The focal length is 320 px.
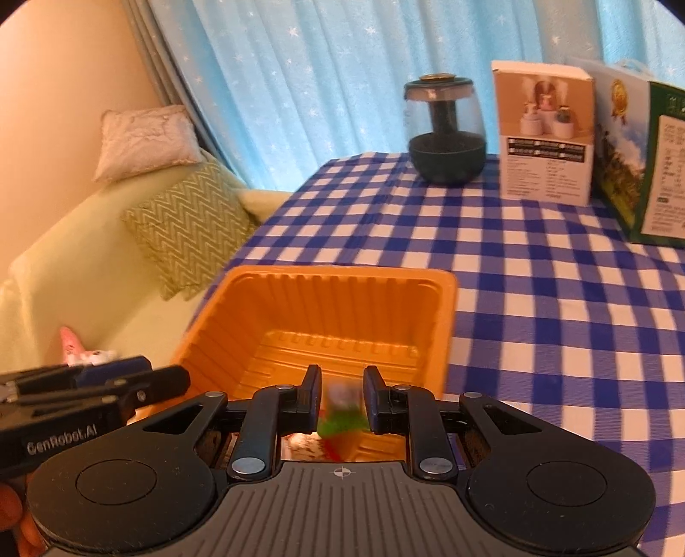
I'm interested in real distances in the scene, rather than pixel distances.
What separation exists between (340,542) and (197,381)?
250 millimetres

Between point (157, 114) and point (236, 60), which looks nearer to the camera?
point (236, 60)

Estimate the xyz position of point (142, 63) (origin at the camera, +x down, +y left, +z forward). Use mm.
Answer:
(-1093, 933, 975)

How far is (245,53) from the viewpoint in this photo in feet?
2.629

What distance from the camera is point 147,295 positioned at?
108.4 centimetres

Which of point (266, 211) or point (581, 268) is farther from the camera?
point (266, 211)

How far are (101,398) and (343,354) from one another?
20.9 cm

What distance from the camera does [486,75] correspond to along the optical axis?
1.700 ft

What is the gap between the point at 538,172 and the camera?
0.345m

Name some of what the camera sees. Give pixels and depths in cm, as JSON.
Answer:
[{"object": "blurred green-and-silver wrapped sweet", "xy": [343, 405], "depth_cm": 13.1}]

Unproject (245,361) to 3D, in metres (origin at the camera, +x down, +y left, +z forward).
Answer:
(0.063, 0.094, 0.299)

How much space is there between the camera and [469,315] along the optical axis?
0.908 ft

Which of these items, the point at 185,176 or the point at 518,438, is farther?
the point at 185,176

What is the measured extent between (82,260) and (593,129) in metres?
1.368

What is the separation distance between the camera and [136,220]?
93.3 centimetres

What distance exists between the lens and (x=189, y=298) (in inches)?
40.15

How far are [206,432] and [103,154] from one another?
1341 mm

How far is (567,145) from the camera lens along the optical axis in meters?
0.297
